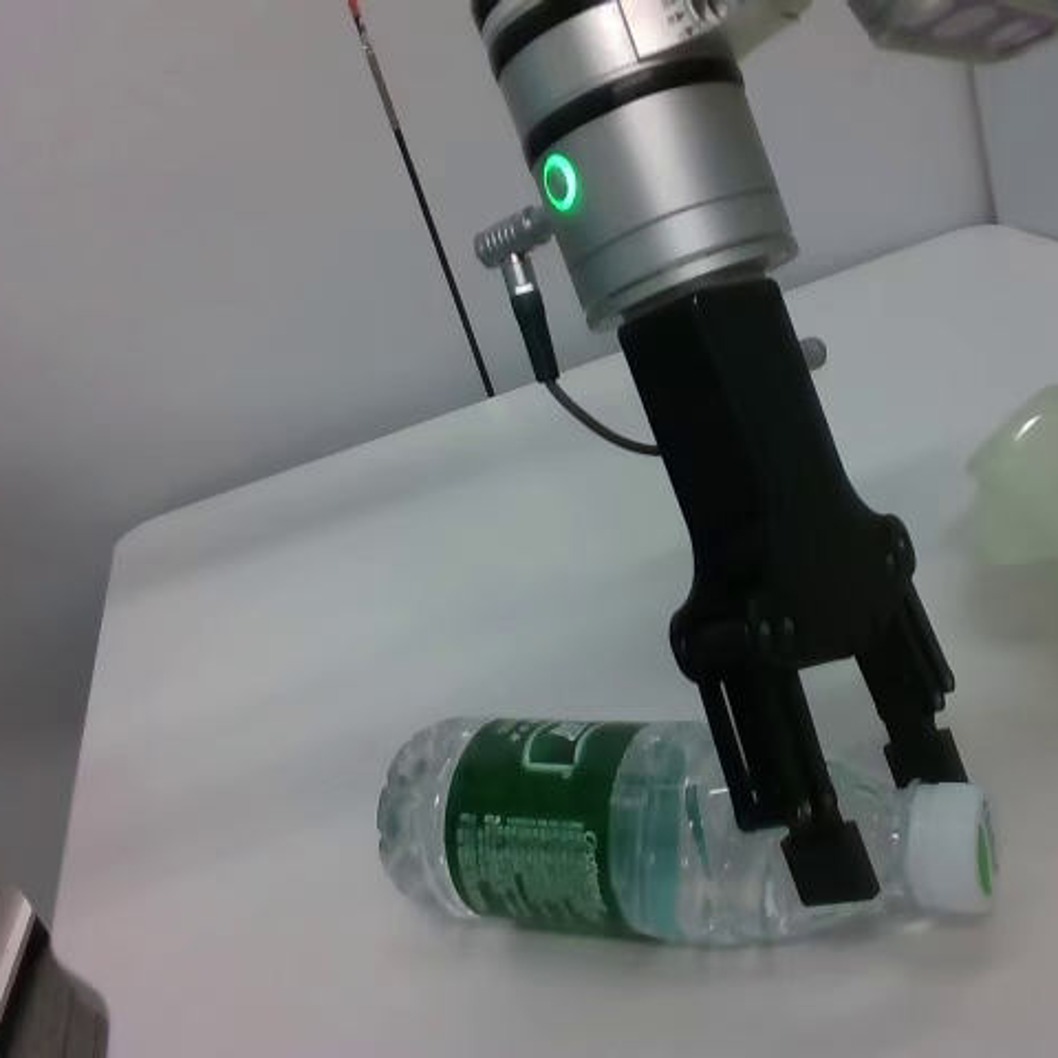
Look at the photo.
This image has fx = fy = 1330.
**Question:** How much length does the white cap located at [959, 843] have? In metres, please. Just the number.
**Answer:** 0.035

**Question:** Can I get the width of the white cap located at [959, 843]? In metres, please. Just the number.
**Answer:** 0.024

